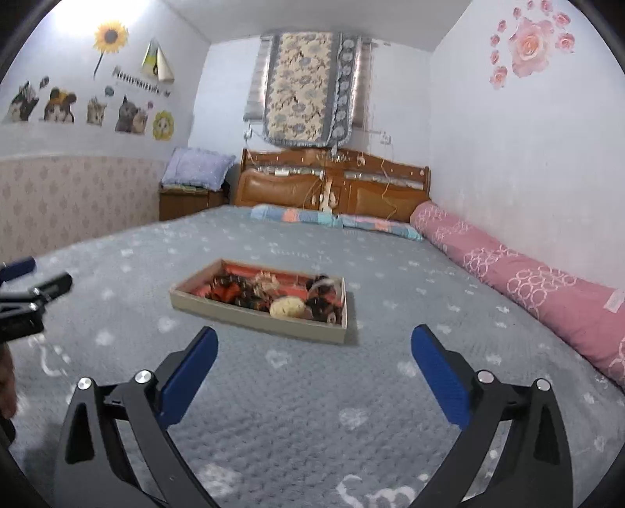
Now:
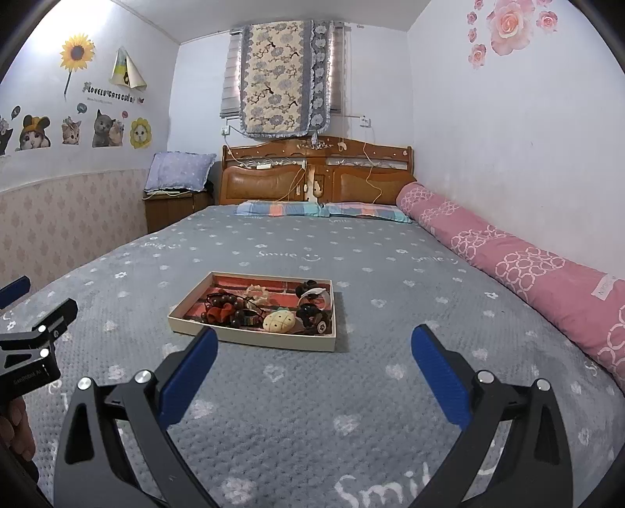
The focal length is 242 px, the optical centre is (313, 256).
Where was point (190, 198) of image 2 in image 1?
[205, 196]
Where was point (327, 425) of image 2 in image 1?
[332, 417]
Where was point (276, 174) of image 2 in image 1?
[293, 181]
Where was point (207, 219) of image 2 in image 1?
[221, 217]
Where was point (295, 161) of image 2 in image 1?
[313, 171]
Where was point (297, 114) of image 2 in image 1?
[319, 125]
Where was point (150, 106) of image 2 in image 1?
[176, 100]
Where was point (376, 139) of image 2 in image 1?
[394, 157]
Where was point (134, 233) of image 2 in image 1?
[145, 221]
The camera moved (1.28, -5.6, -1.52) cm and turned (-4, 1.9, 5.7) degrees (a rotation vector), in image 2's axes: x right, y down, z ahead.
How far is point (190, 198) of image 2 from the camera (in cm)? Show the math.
Match in image 1: (205, 196)
Lens distortion: too large to triangulate
Depth by eye ≈ 183.2 cm
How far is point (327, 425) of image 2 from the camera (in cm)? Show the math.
Match in image 1: (332, 417)
Lens distortion: too large to triangulate
Depth by eye ≈ 25.6 cm
